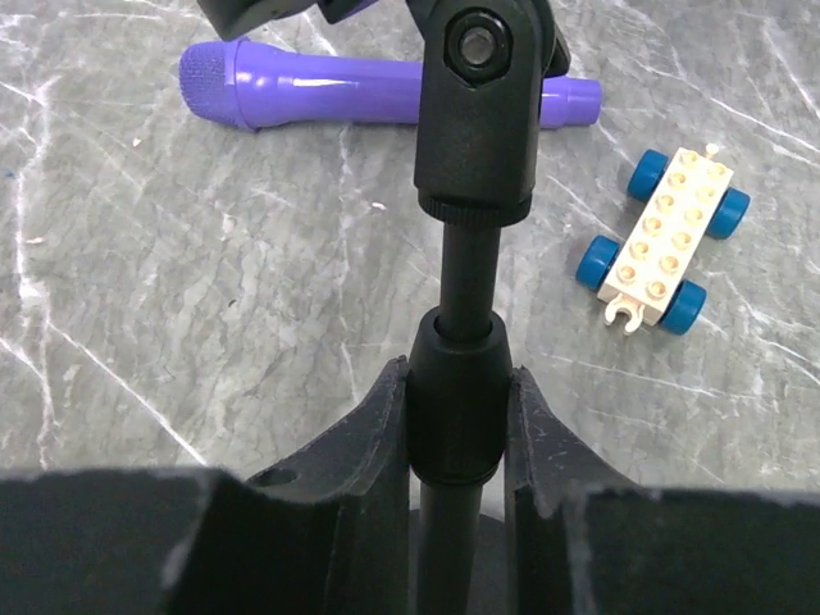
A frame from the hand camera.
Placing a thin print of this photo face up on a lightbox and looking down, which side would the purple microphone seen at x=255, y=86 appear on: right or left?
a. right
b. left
b.
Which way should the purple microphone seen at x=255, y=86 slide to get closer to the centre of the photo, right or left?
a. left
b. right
b.
